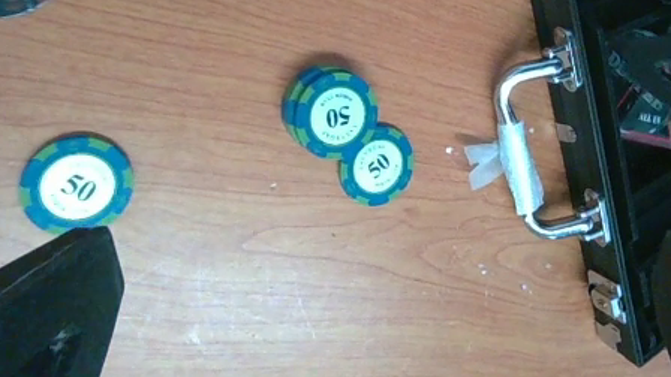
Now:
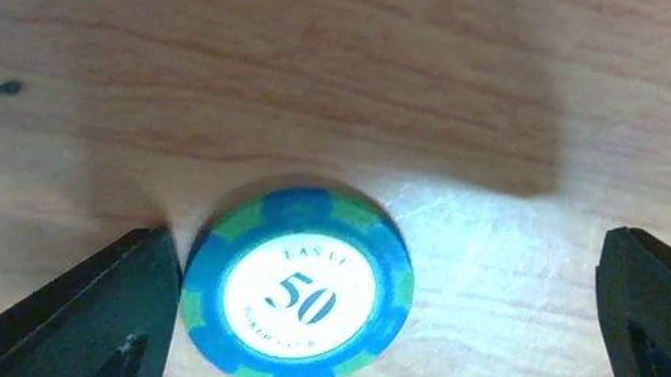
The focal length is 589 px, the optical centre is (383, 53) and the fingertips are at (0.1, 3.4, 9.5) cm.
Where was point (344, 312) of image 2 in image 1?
[100, 193]
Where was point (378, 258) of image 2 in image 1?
[113, 164]
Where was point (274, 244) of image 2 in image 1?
[63, 161]
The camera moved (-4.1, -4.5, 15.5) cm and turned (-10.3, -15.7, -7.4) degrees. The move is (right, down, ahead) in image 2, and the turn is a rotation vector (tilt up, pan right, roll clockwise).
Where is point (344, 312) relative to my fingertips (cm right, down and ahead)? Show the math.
Match in image 1: (100, 193)
Lens distortion: small
Without the rotation = (100, 193) rotated by (10.3, 15.7, 7.4) degrees = (276, 53)
Shift in y = 53 - 312 = -259 px
Pixels from centre = 53 - 53 = 0 px
Depth = (focal length * move down - pixels from centre * move ahead) / shift = (589 * (-4.5) - 0 * 15.5) / (-259) = (-2650.5 - 0) / (-259) = -2650.5 / (-259) = 10.2 cm
Right of the camera = (x - centre x) * depth / focal length = (344 - 383) * 10.2 / 589 = -0.7 cm
Down from the camera = (y - centre y) * depth / focal length = (312 - 53) * 10.2 / 589 = 4.5 cm
From the fingertips = (right, down, depth) - fingertips = (-0.7, 4.5, 10.2) - (0.1, 3.4, 9.5) = (-0.8, 1.1, 0.7) cm
Between the fingers? maybe
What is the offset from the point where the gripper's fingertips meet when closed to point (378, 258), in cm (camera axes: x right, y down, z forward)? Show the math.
Match in image 1: (113, 164)
Lens distortion: small
Without the rotation = (113, 164) rotated by (10.3, 15.7, 7.4) degrees = (288, 30)
Shift in y = 30 - 258 = -228 px
Pixels from centre = 30 - 53 = -23 px
Depth = (focal length * move down - pixels from centre * move ahead) / shift = (589 * (-4.5) - (-23) * 15.5) / (-228) = (-2650.5 - (-356.5)) / (-228) = -2294 / (-228) = 10.1 cm
Right of the camera = (x - centre x) * depth / focal length = (378 - 383) * 10.1 / 589 = -0.1 cm
Down from the camera = (y - centre y) * depth / focal length = (258 - 53) * 10.1 / 589 = 3.5 cm
From the fingertips = (right, down, depth) - fingertips = (-0.1, 3.5, 10.1) - (0.1, 3.4, 9.5) = (-0.2, 0.1, 0.6) cm
Between the fingers? yes
